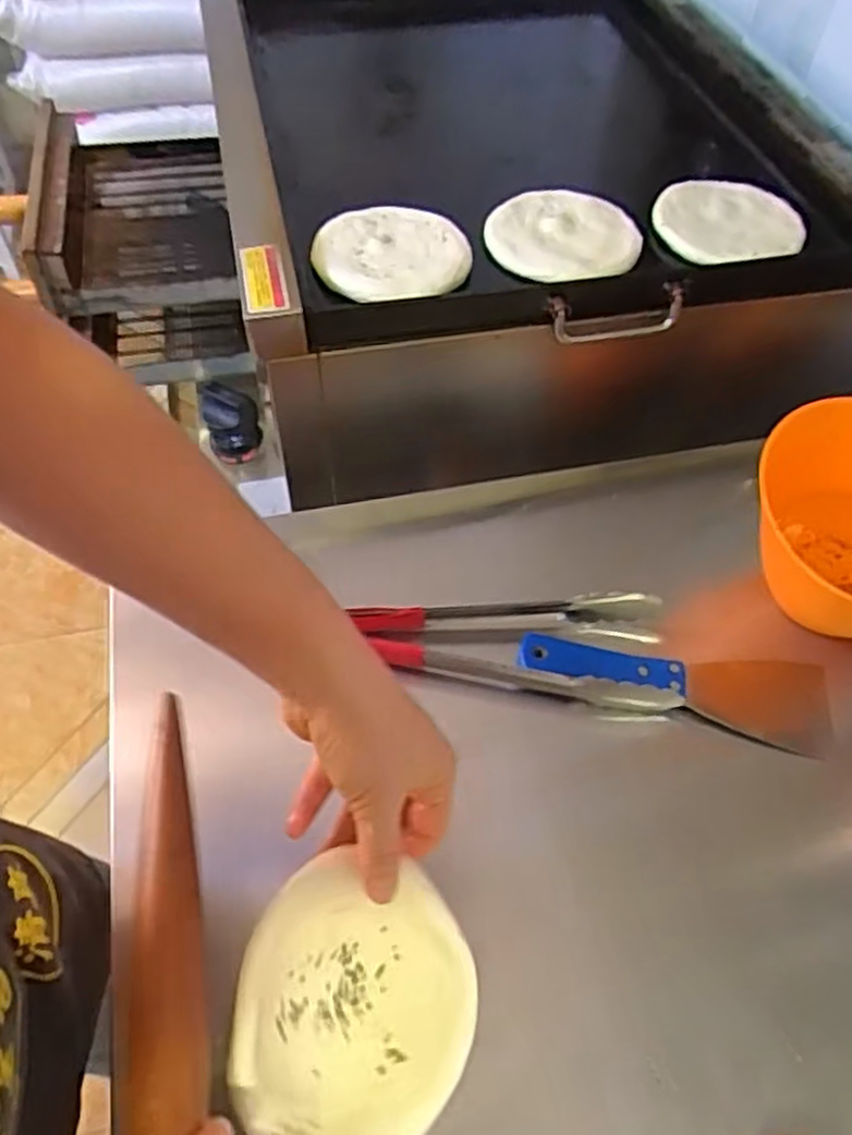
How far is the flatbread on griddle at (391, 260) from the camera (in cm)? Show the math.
Opposite edges: (310, 263), (471, 245)
Physical span ≈ 13.2 cm
Span in the image = √((471 - 310)² + (263 - 245)²) = 162 px
Focal length ≈ 800 px
Depth = focal length · physical span / span in the image = 800 · 13.2 / 162 = 65.2 cm
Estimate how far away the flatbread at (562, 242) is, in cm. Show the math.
Opposite edges: (483, 241), (641, 231)
Physical span ≈ 13.7 cm
Span in the image = √((641 - 483)² + (241 - 231)²) = 158 px
Depth = focal length · physical span / span in the image = 800 · 13.7 / 158 = 69.4 cm
